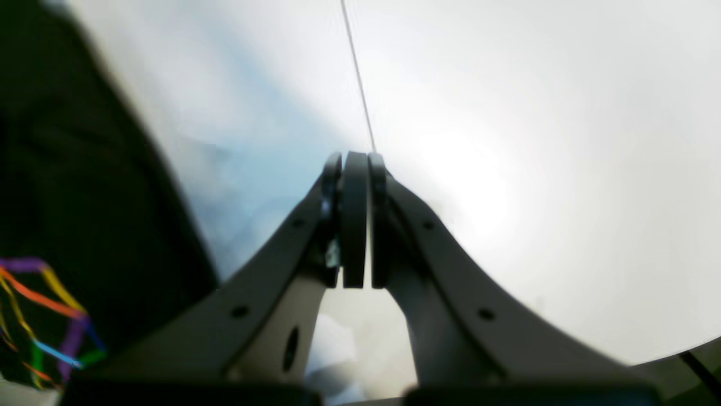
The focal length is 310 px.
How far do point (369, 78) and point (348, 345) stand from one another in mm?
170

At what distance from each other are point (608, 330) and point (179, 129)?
0.30 metres

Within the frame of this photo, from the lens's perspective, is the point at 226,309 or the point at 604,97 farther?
the point at 604,97

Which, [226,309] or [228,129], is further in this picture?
[228,129]

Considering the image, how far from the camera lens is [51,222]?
0.19 m

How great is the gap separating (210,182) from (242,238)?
0.04 metres

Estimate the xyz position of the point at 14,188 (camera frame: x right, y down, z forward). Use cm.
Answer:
(-21.7, -0.9, 18.9)

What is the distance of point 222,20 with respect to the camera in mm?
171

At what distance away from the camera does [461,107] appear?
0.17 metres

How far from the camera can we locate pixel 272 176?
0.19 meters

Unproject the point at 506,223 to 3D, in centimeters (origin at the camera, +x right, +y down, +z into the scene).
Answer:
(8.8, 1.2, 18.6)

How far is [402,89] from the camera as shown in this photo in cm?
17.3

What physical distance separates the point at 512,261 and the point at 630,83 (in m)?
0.12

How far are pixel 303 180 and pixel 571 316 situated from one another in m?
0.19

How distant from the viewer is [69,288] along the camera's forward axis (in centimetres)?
19.9

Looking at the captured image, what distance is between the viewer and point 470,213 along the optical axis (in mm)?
186

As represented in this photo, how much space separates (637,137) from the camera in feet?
0.56

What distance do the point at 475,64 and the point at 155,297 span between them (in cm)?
24.3

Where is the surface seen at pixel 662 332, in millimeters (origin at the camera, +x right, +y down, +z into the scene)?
(193, 83, 195)

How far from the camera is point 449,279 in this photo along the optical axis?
0.07 m
